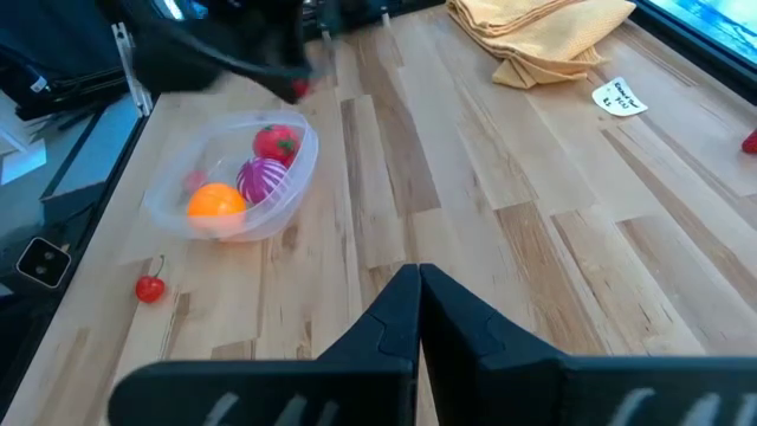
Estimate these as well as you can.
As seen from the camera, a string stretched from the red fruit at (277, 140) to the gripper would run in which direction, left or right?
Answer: Right.
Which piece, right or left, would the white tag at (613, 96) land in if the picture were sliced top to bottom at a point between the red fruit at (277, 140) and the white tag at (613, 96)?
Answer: Right.
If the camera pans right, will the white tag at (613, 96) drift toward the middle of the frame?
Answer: Yes.
